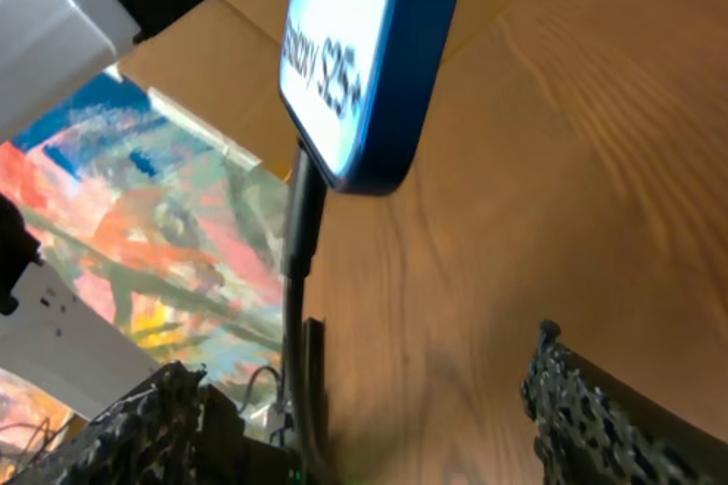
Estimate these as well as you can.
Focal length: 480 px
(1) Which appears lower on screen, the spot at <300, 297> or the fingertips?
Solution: the fingertips
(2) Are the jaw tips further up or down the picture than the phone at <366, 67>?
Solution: down
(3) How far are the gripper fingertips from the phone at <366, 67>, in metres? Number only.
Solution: 0.066
